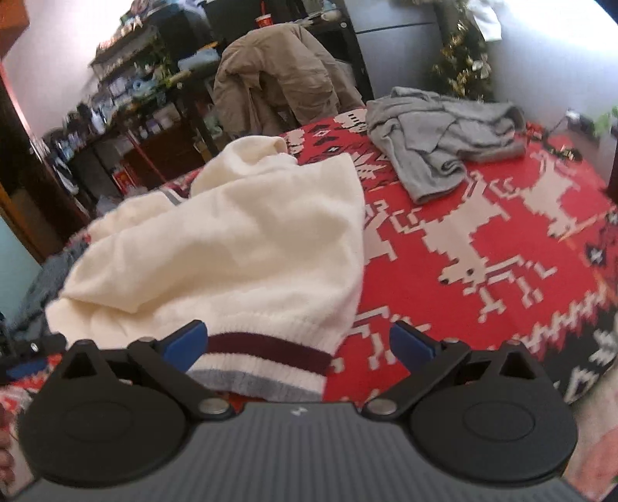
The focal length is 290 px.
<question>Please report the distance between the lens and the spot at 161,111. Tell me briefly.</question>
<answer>About 1.536 m.</answer>
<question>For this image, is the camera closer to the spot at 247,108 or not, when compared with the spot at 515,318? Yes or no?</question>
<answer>no</answer>
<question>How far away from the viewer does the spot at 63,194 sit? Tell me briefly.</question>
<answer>Around 1.575 m.</answer>
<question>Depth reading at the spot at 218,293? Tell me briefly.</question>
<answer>Approximately 0.230 m.</answer>
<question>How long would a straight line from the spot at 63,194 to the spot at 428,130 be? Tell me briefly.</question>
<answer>It's about 2.327 m.</answer>
